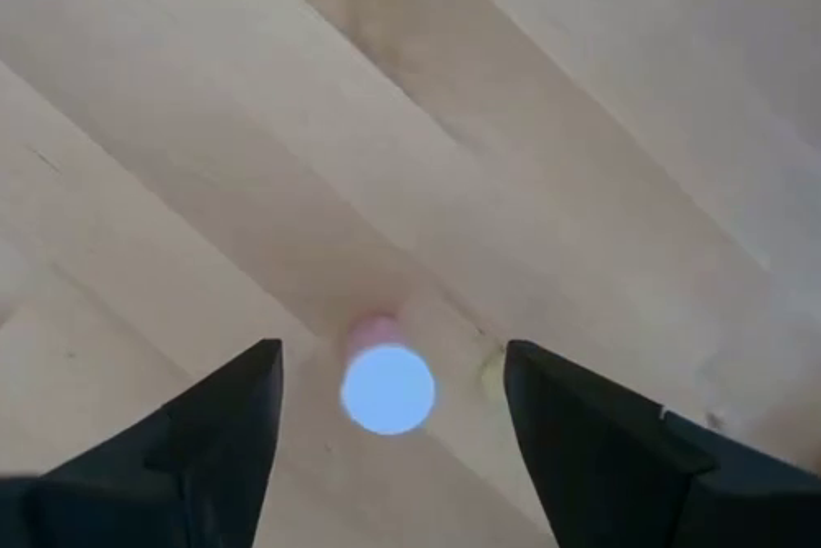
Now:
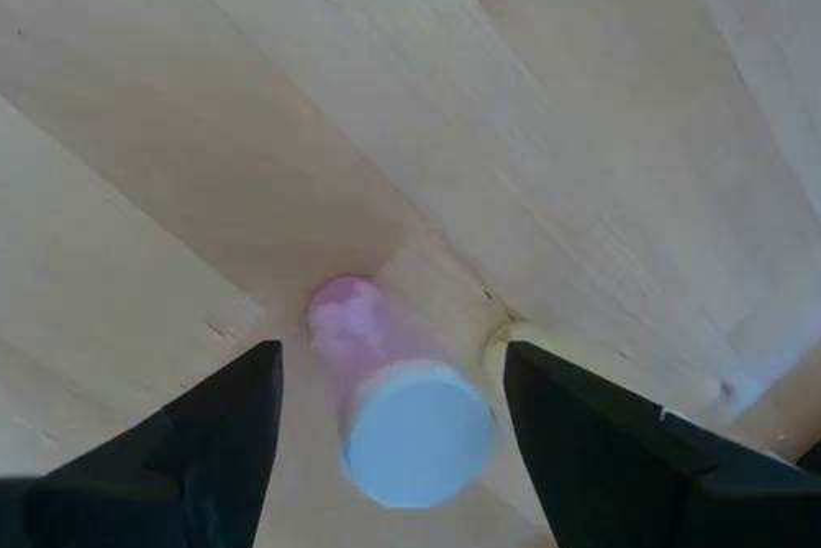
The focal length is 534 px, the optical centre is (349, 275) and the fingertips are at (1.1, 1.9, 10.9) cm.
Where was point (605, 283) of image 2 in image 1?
[579, 324]
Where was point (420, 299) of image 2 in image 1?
[428, 333]
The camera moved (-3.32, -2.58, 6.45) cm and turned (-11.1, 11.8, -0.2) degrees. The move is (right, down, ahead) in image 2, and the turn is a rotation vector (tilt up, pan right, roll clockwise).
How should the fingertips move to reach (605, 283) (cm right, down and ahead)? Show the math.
Same point in image 1: (579, 324)
Lens distortion: small
With the camera's turn undone = (579, 324) rotated by (11.1, -11.8, 0.2) degrees = (458, 221)
Disparity in x = 458 - 605 = -147 px
Pixels from centre = 458 - 349 = 109 px
Depth = (focal length * move right - pixels from centre * move ahead) / disparity = (534 * (-3.32) - 109 * 6.45) / (-147) = (-1772.88 - 703.05) / (-147) = -2475.93 / (-147) = 16.8 cm
Right of the camera = (x - centre x) * depth / focal length = (605 - 349) * 16.8 / 534 = 8.1 cm
Down from the camera = (y - centre y) * depth / focal length = (283 - 275) * 16.8 / 534 = 0.3 cm
From the fingertips = (right, down, depth) - fingertips = (8.1, 0.3, 16.8) - (1.1, 1.9, 10.9) = (7.0, -1.6, 5.9) cm
Would closing now pinch that exact spot? no
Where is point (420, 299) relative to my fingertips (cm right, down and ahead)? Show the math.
Same point in image 1: (428, 333)
Lens distortion: small
With the camera's turn undone = (428, 333) rotated by (11.1, -11.8, 0.2) degrees = (317, 229)
Disparity in x = 317 - 420 = -103 px
Pixels from centre = 317 - 349 = -32 px
Depth = (focal length * move right - pixels from centre * move ahead) / disparity = (534 * (-3.32) - (-32) * 6.45) / (-103) = (-1772.88 - (-206.4)) / (-103) = -1566.48 / (-103) = 15.2 cm
Right of the camera = (x - centre x) * depth / focal length = (420 - 349) * 15.2 / 534 = 2.0 cm
Down from the camera = (y - centre y) * depth / focal length = (299 - 275) * 15.2 / 534 = 0.7 cm
From the fingertips = (right, down, depth) - fingertips = (2.0, 0.7, 15.2) - (1.1, 1.9, 10.9) = (0.9, -1.2, 4.3) cm
Would closing now pinch that exact spot? no
